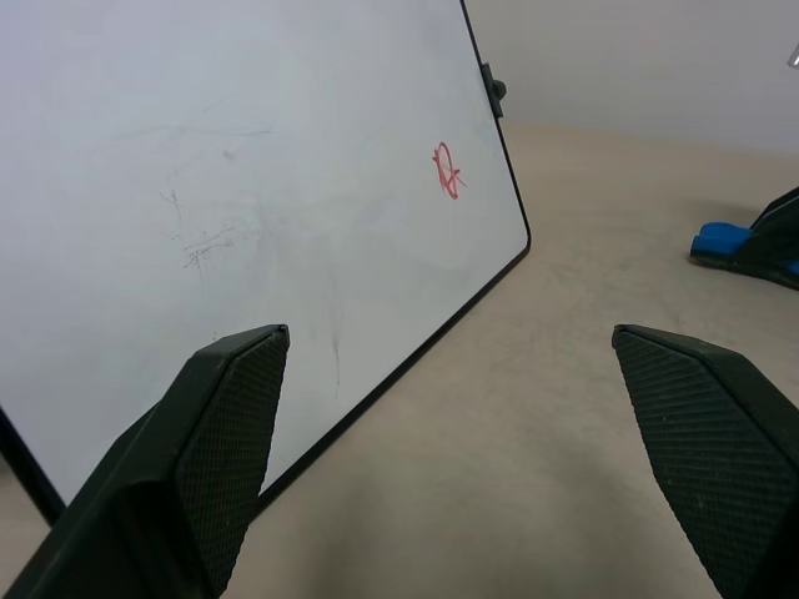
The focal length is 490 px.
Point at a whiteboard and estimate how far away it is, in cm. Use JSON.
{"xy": [251, 187], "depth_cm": 16.4}
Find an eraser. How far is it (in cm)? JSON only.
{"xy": [720, 241], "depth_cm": 28.3}
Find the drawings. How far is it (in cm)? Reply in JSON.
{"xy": [445, 169], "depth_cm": 24.6}
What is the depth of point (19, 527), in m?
0.158
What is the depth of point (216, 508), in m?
0.068
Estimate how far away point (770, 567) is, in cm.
6.2
